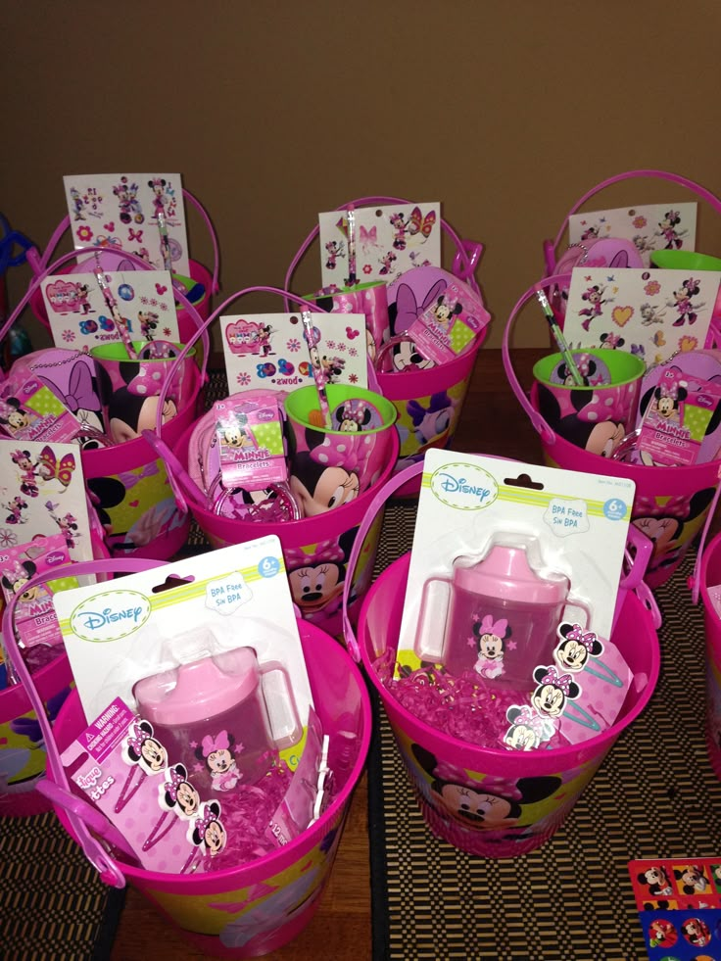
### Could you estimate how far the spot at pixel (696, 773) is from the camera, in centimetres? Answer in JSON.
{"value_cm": 69.9}

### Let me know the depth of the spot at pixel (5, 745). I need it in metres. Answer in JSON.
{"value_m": 0.612}

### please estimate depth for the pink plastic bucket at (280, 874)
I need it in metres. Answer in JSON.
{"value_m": 0.533}

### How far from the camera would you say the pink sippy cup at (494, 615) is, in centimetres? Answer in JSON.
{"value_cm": 64.0}

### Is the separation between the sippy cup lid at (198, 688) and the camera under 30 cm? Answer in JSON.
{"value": false}

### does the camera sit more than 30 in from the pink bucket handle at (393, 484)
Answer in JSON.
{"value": false}

